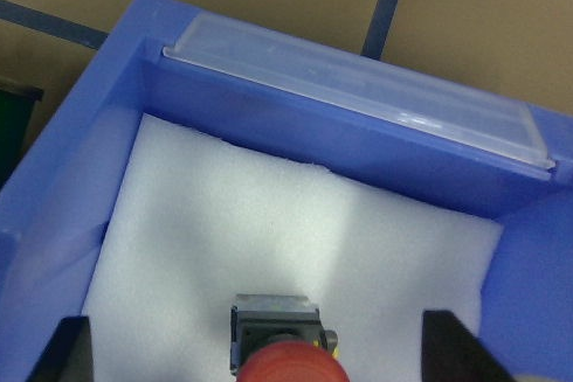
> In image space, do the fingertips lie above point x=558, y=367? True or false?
True.
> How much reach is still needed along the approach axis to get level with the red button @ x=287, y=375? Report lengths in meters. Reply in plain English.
Only counting the approach direction, the red button @ x=287, y=375 is forward of the fingertip plane by 0.010 m.
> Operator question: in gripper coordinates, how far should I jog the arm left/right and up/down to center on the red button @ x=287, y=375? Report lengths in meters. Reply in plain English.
To center the red button @ x=287, y=375 on the tool axis, the gripper moves 0.011 m right and 0.020 m down.
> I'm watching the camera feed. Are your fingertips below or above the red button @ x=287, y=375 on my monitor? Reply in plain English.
The fingertips appear above the red button @ x=287, y=375 in the camera image.
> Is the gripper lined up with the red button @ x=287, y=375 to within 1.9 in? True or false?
True
